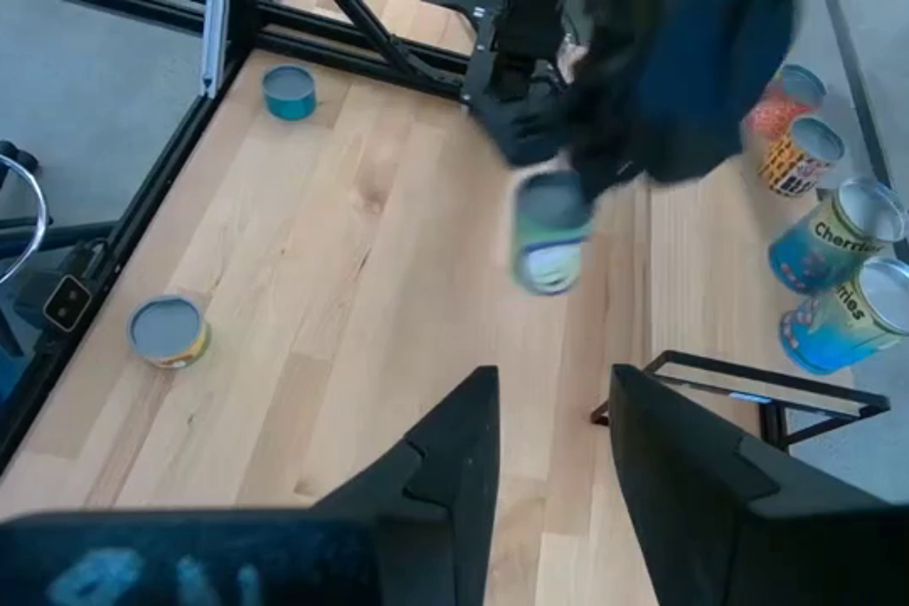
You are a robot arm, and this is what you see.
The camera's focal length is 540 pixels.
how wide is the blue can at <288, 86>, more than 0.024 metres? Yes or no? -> yes
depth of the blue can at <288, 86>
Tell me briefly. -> In camera coordinates, the blue can at <288, 86> has a depth of 0.673 metres.
